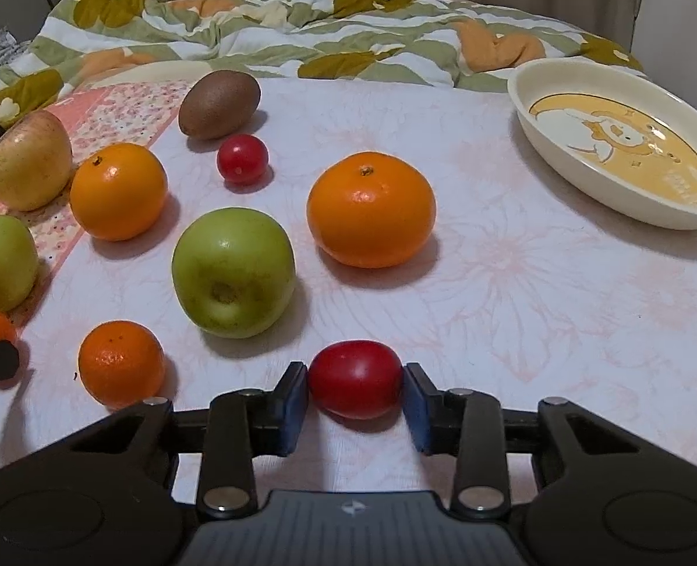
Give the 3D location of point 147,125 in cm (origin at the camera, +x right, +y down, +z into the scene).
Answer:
(-16.4, -12.7, 31.0)

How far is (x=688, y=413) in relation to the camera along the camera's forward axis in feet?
0.48

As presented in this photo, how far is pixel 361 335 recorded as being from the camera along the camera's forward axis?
18.5 cm

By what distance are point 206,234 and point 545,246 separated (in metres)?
0.17

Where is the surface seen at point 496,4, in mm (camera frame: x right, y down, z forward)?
(489, -917, 1159)

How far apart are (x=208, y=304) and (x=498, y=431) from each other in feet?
0.39

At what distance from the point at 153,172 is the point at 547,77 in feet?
0.99

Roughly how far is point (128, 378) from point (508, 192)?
0.22 m

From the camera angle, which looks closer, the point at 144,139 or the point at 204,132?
the point at 204,132

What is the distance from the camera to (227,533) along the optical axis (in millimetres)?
50

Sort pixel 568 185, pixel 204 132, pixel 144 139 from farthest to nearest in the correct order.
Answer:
pixel 144 139
pixel 204 132
pixel 568 185

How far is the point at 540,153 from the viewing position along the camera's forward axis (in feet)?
0.81

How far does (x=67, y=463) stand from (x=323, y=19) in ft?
3.71

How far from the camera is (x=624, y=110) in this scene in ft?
0.98

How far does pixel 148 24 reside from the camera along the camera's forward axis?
2.771 ft

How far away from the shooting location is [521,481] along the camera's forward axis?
132 mm

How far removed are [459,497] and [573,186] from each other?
9.56 inches

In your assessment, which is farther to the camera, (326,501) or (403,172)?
(403,172)

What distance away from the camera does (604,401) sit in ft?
0.52

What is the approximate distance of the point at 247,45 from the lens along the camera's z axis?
2.676 ft

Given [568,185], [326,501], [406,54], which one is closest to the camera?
[326,501]

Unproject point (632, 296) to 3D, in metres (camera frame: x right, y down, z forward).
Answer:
(0.146, 0.008, 0.190)

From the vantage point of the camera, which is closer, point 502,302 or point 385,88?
point 502,302
